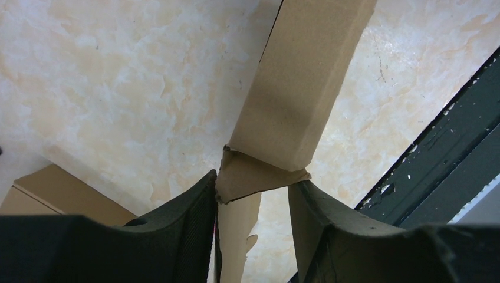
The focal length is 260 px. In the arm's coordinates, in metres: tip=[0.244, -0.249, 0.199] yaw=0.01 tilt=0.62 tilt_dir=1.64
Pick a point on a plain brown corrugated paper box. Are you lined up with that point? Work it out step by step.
Plain brown corrugated paper box: at (320, 26)
Where the gripper would land if lowered straight down: (254, 174)
Error right in the image ≈ 0.028 m
Error up in the image ≈ 0.076 m
Image right, in the arm's axes = (cos(yaw), sin(yaw)) = (cos(0.01), sin(0.01)) = (1.000, 0.010)
Image up, in the arm's axes = (-sin(yaw), cos(yaw)) = (-0.010, 1.000)
Move = error right · image right + error up · image up = 0.028 · (1.000, 0.010) + 0.076 · (-0.010, 1.000) = (0.027, 0.076) m
New position = tip + move = (0.244, -0.249) + (0.027, 0.076) = (0.271, -0.173) m
Distance to move = √(0.027² + 0.076²) = 0.081 m
Lined up (within 0.02 m)? 0.081 ≥ 0.02, so no
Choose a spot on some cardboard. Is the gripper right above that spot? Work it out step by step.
Cardboard: at (47, 193)
Where the gripper would land if lowered straight down: (254, 174)
Error right in the image ≈ -0.258 m
Error up in the image ≈ -0.082 m
Image right, in the arm's axes = (cos(yaw), sin(yaw)) = (cos(0.01), sin(0.01)) = (1.000, 0.010)
Image up, in the arm's axes = (-sin(yaw), cos(yaw)) = (-0.010, 1.000)
Move = error right · image right + error up · image up = -0.258 · (1.000, 0.010) + (-0.082) · (-0.010, 1.000) = (-0.257, -0.085) m
New position = tip + move = (0.244, -0.249) + (-0.257, -0.085) = (-0.013, -0.334) m
Distance to move = √((-0.257)² + (-0.085)²) = 0.271 m
Lined up (within 0.02 m)? 0.271 ≥ 0.02, so no
